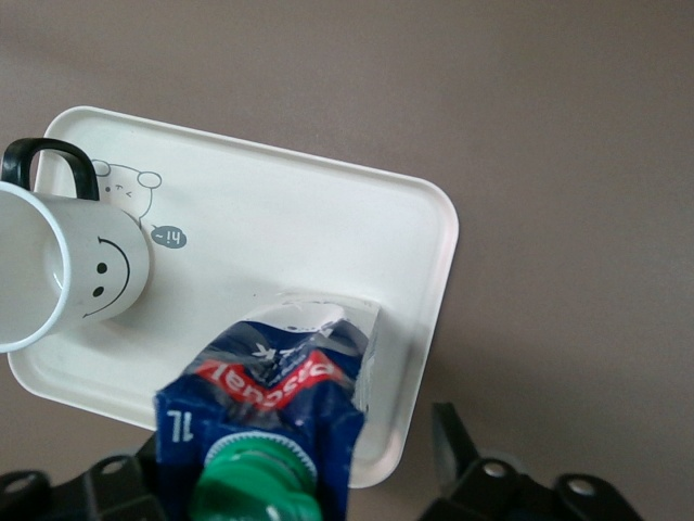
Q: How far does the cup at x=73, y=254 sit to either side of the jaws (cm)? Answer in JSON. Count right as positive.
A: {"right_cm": -14.1}
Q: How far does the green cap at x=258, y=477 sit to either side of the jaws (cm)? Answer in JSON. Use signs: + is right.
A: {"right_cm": -1.2}
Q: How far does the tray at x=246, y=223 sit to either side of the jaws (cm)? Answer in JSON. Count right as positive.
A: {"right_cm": -6.2}
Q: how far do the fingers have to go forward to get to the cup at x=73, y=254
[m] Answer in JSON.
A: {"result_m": 0.074}
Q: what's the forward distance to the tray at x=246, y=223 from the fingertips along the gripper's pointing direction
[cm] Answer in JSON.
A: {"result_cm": 14.9}
